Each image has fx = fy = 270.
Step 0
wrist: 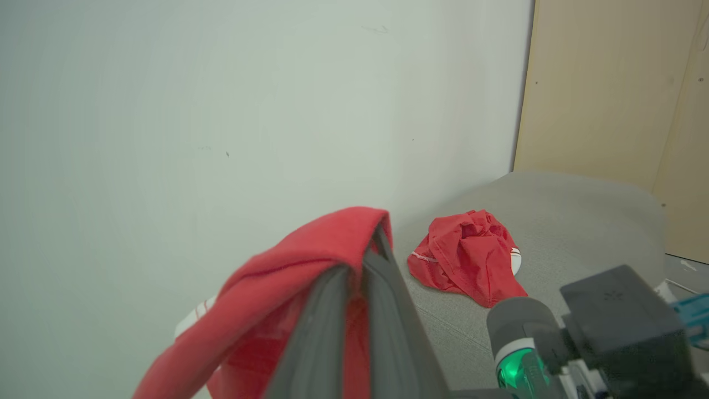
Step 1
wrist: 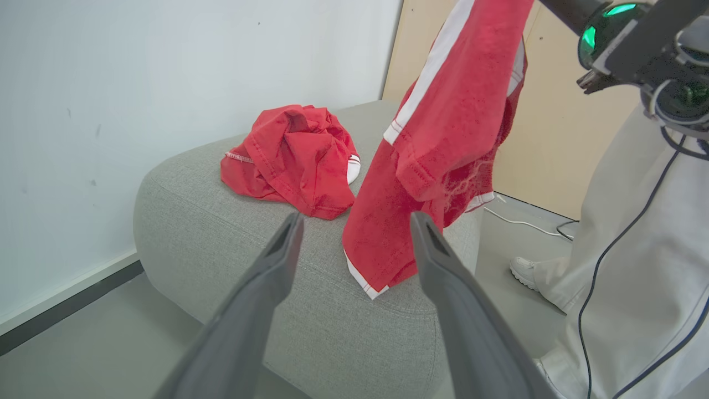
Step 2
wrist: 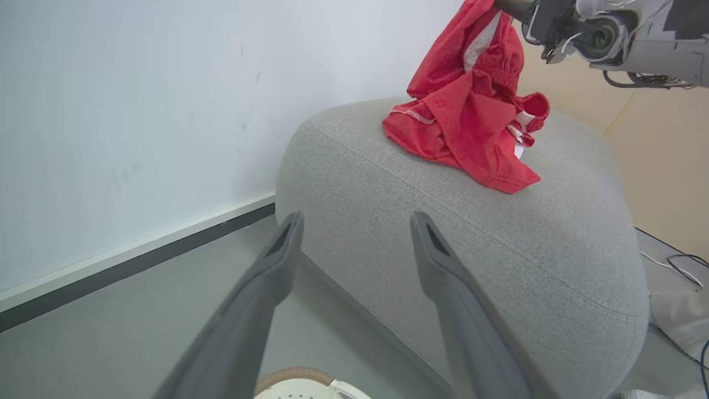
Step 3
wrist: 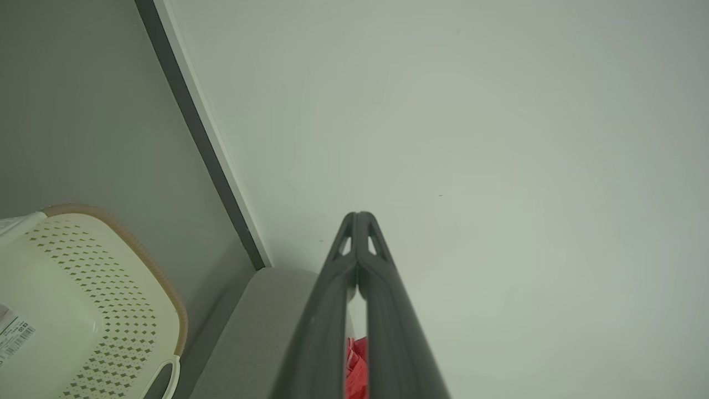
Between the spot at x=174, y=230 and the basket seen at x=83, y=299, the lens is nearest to the basket seen at x=83, y=299.
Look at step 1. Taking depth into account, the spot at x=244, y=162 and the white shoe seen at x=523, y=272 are 0.973m apart.
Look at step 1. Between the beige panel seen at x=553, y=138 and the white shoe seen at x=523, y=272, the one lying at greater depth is the beige panel.
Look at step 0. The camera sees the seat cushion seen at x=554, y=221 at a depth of 0.690m.
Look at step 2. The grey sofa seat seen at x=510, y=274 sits 0.294m from the camera.
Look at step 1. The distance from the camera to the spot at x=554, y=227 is 1.383m.
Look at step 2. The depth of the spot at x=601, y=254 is 0.294m.
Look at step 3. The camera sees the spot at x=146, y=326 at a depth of 0.412m.
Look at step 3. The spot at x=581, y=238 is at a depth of 0.638m.
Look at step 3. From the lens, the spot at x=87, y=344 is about 0.395m away.
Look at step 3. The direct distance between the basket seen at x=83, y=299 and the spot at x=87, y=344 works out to 0.083m.
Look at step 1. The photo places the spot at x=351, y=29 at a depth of 1.036m.
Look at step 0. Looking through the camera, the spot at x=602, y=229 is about 0.638m away.
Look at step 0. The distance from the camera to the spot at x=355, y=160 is 0.731m.
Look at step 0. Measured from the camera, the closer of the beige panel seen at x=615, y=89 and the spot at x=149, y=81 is the spot at x=149, y=81.
